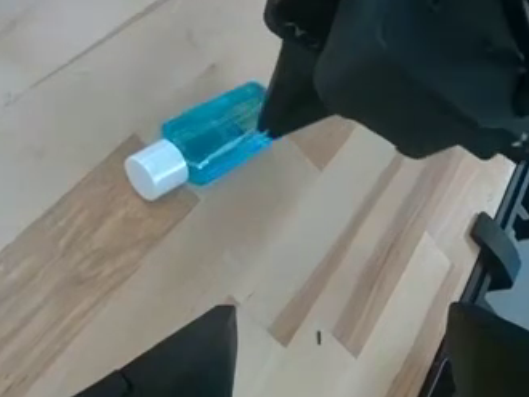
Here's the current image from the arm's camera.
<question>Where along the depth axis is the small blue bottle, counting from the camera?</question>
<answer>10.0 inches</answer>
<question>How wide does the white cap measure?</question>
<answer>1.0 inches</answer>
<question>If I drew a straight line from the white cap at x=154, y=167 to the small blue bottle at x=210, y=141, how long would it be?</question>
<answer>1.3 inches</answer>
